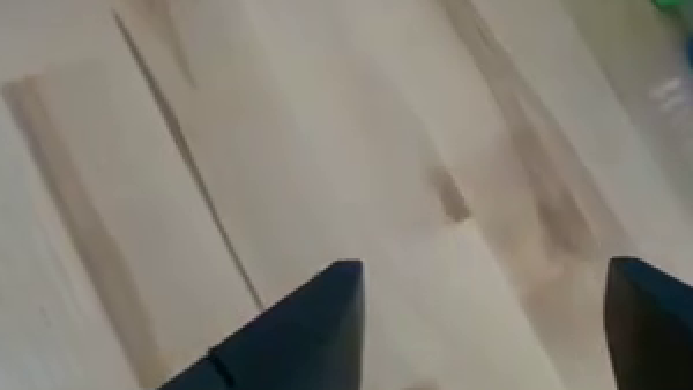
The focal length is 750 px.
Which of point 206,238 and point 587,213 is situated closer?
point 206,238

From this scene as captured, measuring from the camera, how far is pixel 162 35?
280 mm

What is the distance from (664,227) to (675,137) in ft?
0.140

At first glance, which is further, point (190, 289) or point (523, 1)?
point (523, 1)

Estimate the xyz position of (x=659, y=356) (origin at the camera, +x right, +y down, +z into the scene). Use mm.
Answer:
(36, 19, 84)

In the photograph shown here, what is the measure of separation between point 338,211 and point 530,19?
0.399 feet

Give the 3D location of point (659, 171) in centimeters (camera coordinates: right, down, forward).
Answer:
(13.5, -1.0, 31.2)

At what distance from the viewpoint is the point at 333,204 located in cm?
27.8

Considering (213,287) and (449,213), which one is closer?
(213,287)

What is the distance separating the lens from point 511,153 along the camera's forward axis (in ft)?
0.980

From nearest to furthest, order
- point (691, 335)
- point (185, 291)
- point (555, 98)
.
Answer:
point (691, 335), point (185, 291), point (555, 98)

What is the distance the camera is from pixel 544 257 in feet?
0.954

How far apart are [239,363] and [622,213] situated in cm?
26.0

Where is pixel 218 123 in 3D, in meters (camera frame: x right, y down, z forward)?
(-0.045, -0.026, 0.277)

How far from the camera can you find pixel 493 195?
293mm

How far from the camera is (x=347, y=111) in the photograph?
0.945ft

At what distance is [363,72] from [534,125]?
7.4 centimetres

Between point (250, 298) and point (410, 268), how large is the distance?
0.058 metres

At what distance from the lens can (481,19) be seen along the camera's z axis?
12.24 inches

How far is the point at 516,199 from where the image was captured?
294 mm

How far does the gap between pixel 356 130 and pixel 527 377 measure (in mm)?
113

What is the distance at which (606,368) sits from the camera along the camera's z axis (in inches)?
11.22

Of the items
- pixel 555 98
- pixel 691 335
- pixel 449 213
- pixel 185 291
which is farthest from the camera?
pixel 555 98
